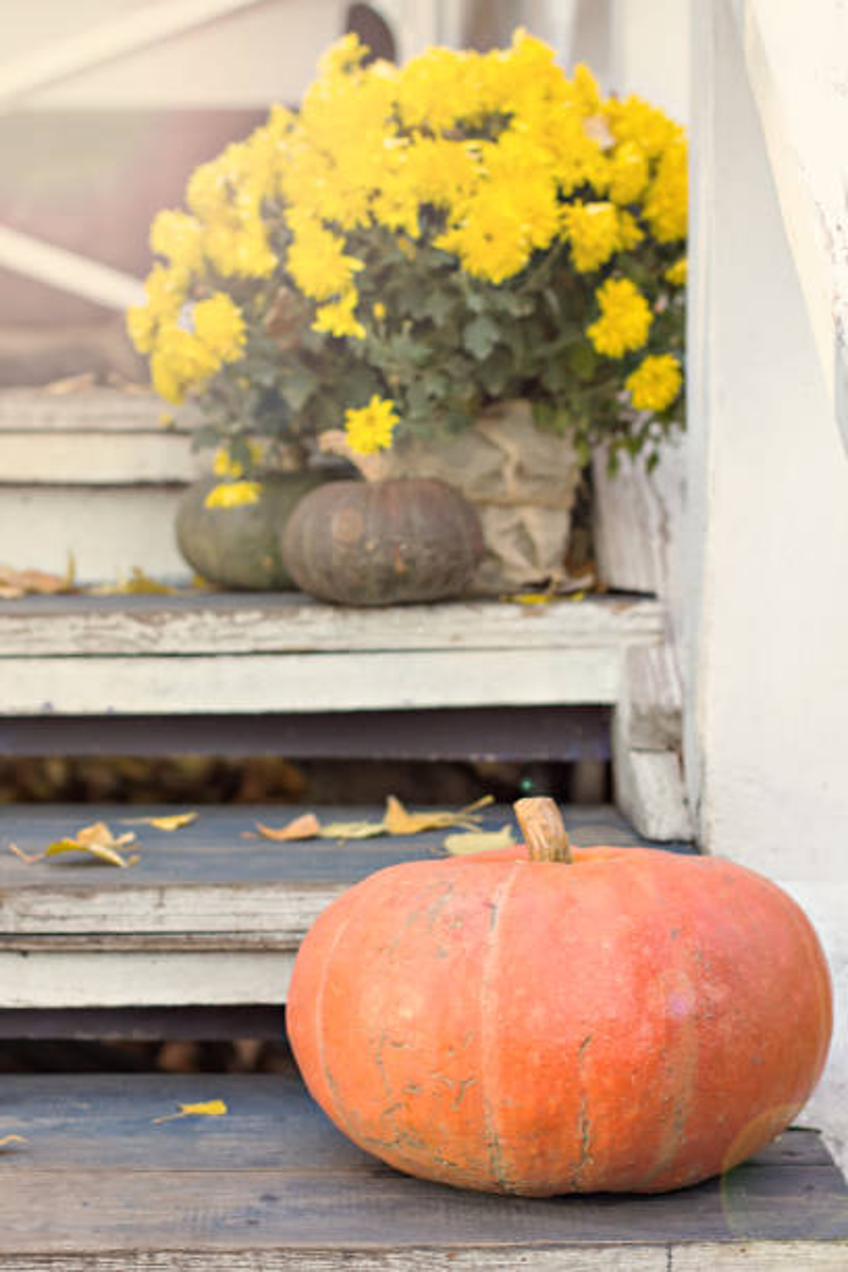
Operator: Guess how far the flower pot at (504, 491) is from the lens.
Robot: 1.76 metres.
Operator: If I'm looking through this camera, how far away is the yellow fallen leaf at (429, 817)?
Robot: 1.52 metres.
Operator: Which sits in front relative to the camera, the yellow flower cluster at (416, 202) or the large orange pumpkin at (560, 1017)?
Robot: The large orange pumpkin.
Operator: How far off is the gray-green pumpkin at (383, 541) from the yellow flower cluster at (416, 202)?
Robot: 0.31 metres.
Operator: Please tell me whether the spot at (572, 125) or the spot at (94, 1023) is farther from the camera.
Robot: The spot at (572, 125).
Operator: Is the gap between the camera and the gray-green pumpkin at (383, 541) smaller than 1.2 metres?
Robot: Nope.
Operator: The large orange pumpkin at (560, 1017) from the yellow fallen leaf at (429, 817), distance?
Robot: 0.41 metres.
